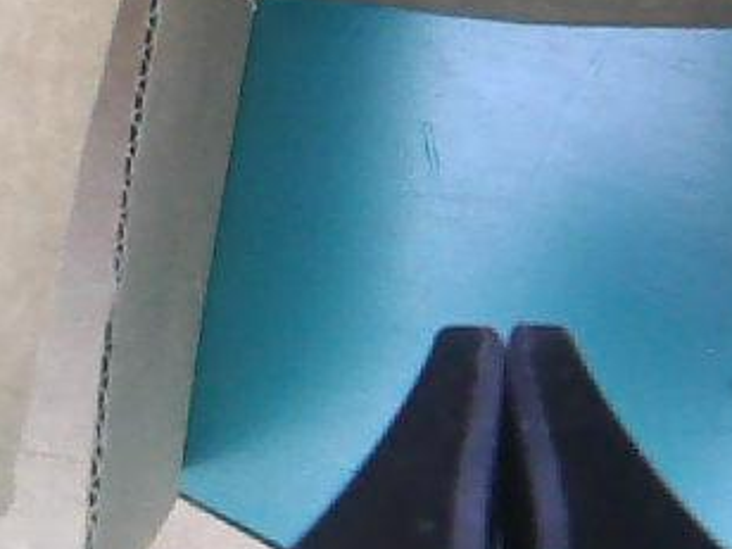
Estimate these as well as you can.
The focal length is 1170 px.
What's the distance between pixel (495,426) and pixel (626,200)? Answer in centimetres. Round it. 14 centimetres.
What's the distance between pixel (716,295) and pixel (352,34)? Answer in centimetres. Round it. 9 centimetres.
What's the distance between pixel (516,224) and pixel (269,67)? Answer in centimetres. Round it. 6 centimetres.
